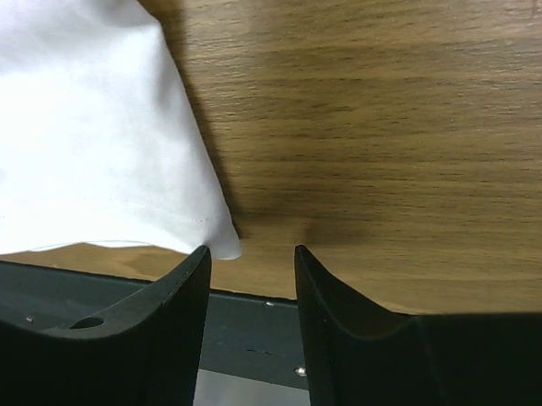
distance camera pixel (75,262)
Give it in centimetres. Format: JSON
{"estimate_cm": 21.9}

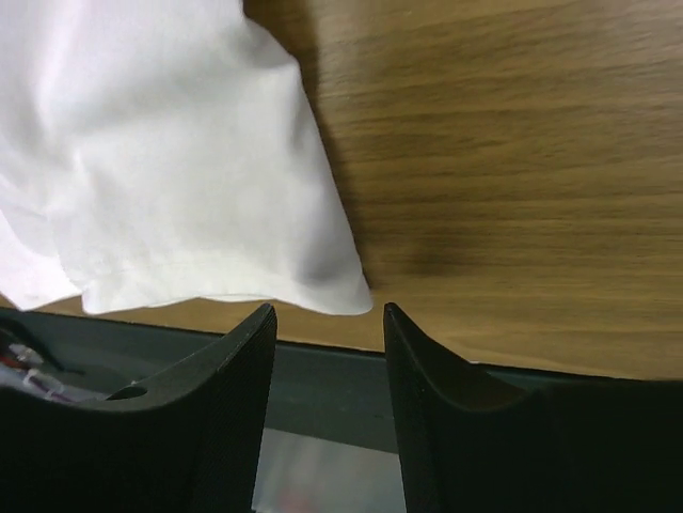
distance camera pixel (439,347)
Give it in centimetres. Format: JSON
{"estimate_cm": 10.2}

